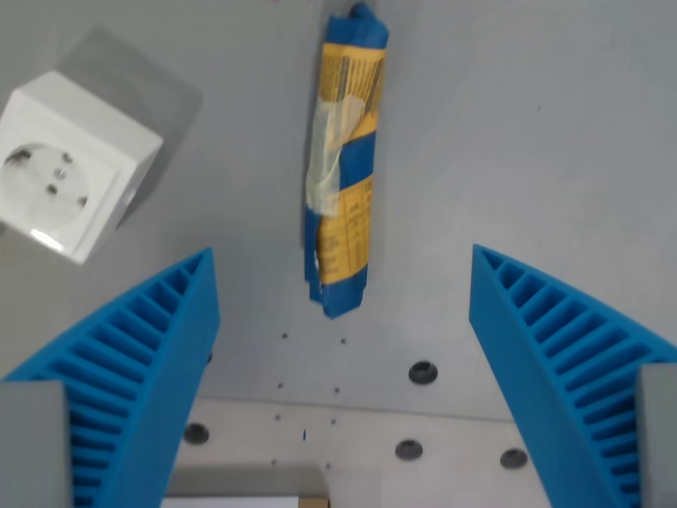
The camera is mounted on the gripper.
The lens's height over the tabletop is thirty-four centimetres.
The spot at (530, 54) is zero centimetres above the tabletop.
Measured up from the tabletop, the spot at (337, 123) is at three centimetres.
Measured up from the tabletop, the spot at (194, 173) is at zero centimetres.
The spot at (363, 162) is two centimetres above the tabletop.
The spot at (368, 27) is four centimetres above the tabletop.
